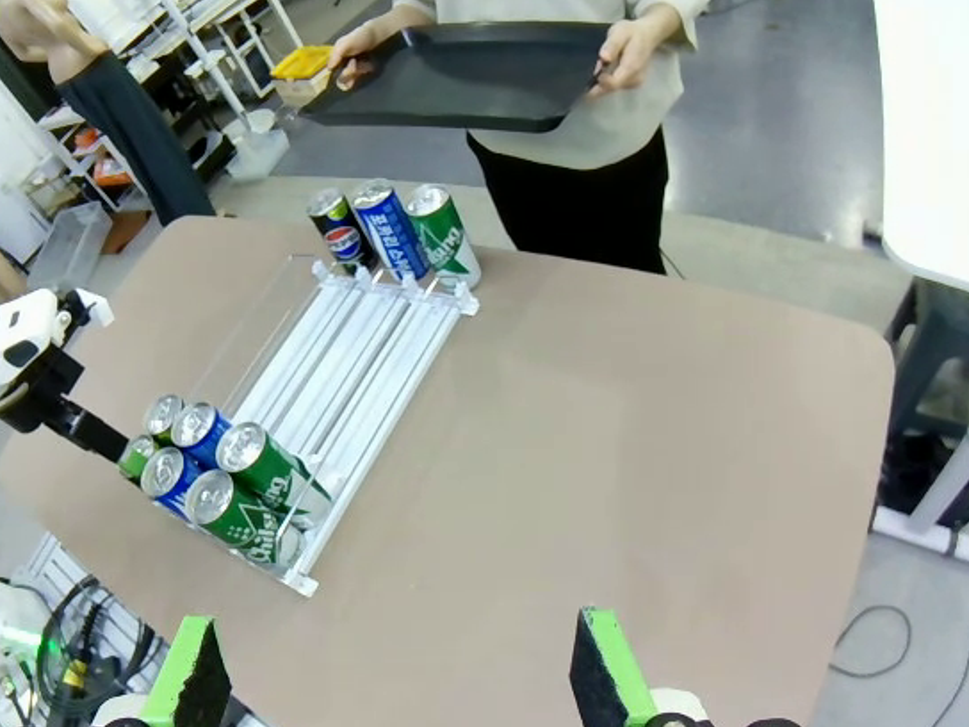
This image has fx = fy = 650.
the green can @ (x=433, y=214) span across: 5.0 cm
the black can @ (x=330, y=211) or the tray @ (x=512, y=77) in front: The tray
